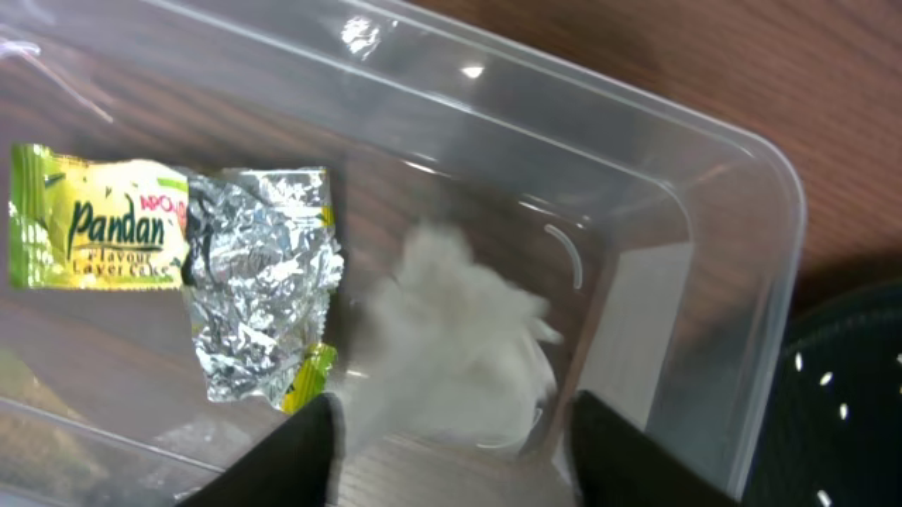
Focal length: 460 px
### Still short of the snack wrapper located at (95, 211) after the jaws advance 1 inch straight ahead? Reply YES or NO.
YES

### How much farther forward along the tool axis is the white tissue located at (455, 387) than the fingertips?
Around 3.2 inches

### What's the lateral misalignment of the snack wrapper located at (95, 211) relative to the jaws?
Left 5.2 inches

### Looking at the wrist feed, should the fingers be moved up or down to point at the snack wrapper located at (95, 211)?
Up

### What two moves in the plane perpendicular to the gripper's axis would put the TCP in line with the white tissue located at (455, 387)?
Right 0.1 inches / down 2.6 inches

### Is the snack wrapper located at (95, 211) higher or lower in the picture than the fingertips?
Higher

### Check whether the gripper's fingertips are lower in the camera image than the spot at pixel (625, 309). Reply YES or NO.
YES

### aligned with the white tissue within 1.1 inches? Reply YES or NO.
NO

